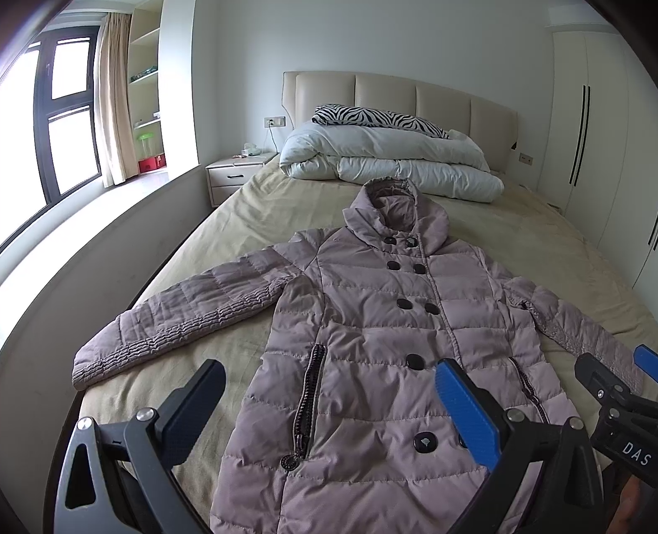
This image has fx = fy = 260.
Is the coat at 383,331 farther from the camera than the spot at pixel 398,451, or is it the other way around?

The coat at 383,331 is more distant.

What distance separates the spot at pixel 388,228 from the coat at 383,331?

roughly 28.2 cm

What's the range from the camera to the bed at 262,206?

Approximately 76.7 cm.

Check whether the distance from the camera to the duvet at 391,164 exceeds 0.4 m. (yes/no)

yes

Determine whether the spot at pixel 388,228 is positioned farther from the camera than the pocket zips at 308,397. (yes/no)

yes

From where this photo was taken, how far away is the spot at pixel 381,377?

It's about 28.1 cm away.

